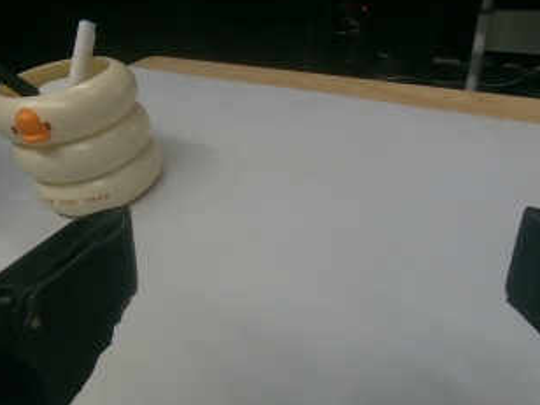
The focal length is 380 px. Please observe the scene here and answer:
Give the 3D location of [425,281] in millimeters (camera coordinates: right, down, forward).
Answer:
(88, 45, 214)

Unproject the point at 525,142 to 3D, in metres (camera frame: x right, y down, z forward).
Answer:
(0.209, -0.049, 0.303)

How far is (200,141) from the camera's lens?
0.381m

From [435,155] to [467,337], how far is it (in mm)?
167

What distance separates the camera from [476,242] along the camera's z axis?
230mm

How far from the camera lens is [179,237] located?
27.3 cm

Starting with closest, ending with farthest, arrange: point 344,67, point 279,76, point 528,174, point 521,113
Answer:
1. point 528,174
2. point 521,113
3. point 279,76
4. point 344,67

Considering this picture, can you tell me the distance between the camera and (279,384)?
0.181m

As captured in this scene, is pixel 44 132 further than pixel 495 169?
No

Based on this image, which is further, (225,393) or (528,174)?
(528,174)

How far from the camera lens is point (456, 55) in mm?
1679

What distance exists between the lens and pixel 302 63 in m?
1.542

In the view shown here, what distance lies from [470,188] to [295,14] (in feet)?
4.457

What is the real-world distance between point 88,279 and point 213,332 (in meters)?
0.152

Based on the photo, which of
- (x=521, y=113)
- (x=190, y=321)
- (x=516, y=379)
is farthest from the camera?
(x=521, y=113)

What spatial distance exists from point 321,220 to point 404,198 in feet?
0.204

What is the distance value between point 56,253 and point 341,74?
189.2cm

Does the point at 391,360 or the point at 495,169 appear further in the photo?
the point at 495,169

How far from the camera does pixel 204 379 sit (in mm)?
189

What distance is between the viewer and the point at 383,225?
25.3cm

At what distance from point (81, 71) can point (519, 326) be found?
31.7cm

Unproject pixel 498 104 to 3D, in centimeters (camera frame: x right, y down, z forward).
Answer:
(24.5, -10.5, 39.7)

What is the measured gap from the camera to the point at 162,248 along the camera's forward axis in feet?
0.877
